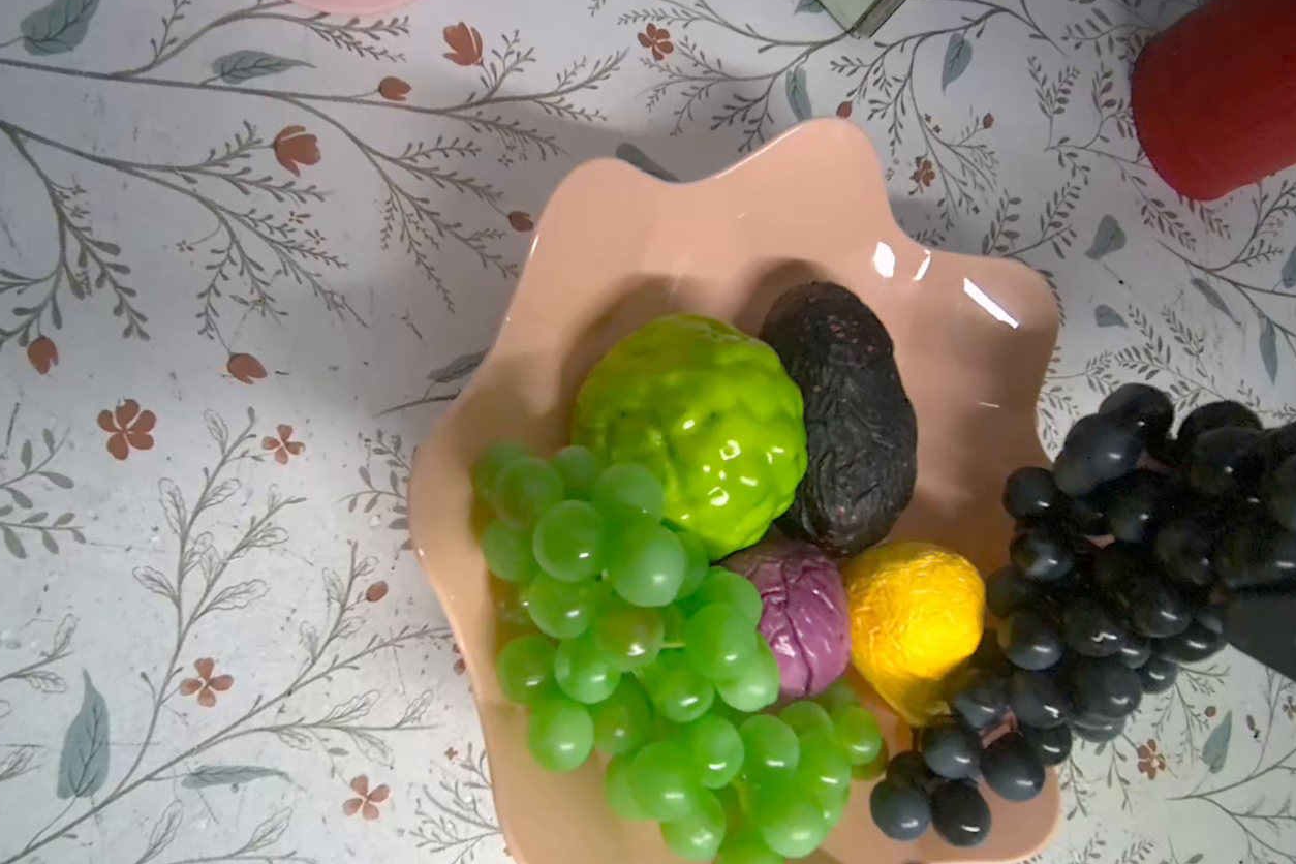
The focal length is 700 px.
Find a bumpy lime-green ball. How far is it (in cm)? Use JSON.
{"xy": [688, 403], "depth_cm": 19.6}
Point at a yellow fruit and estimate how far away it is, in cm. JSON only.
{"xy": [916, 584], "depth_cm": 23.6}
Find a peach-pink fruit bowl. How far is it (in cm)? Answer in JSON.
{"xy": [646, 248], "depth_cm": 23.0}
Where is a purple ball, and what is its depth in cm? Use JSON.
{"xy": [805, 606], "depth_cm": 22.0}
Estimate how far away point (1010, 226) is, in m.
0.341
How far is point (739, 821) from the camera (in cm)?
19.3
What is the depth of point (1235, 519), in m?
0.182
